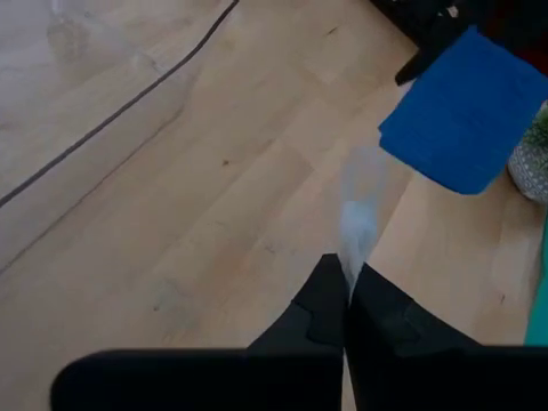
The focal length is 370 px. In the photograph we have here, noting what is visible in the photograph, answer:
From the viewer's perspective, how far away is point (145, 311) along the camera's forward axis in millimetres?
241

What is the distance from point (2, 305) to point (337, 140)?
11.27 inches

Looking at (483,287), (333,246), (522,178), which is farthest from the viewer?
(522,178)

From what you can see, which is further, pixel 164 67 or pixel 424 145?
pixel 164 67

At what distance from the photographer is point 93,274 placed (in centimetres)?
23.9

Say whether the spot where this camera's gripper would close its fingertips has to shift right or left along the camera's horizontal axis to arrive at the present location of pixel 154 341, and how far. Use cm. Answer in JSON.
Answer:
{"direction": "left", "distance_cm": 9.4}

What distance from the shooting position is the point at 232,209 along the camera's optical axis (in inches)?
11.49

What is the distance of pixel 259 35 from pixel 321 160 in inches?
5.86

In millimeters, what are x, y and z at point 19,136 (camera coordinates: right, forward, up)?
(-166, 256, 45)

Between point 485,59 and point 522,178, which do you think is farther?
point 522,178

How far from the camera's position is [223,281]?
26.7 centimetres

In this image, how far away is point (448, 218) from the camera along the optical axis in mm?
382

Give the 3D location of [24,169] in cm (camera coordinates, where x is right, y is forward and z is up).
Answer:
(-15.9, 24.9, 2.3)

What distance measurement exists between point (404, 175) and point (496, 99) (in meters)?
0.255

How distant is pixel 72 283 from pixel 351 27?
0.410 metres

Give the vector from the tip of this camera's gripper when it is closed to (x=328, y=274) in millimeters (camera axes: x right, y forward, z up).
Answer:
(-6, -20, 3)

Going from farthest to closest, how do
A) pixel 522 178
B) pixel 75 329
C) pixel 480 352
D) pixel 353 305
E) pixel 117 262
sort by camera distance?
pixel 522 178, pixel 117 262, pixel 75 329, pixel 353 305, pixel 480 352

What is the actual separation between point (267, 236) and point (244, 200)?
0.114 ft

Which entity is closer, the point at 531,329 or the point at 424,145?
the point at 424,145

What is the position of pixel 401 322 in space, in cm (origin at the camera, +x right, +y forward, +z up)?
(2.3, 6.4, -2.1)

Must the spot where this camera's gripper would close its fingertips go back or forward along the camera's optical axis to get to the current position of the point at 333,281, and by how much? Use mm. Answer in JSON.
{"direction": "back", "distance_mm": 24}

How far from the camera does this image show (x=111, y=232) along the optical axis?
25.3 cm

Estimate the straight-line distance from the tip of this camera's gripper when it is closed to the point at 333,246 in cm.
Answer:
20.9

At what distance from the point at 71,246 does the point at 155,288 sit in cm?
5.7

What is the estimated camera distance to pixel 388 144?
0.501 feet

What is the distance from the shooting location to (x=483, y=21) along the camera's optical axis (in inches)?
5.48

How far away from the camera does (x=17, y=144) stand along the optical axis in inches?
9.98
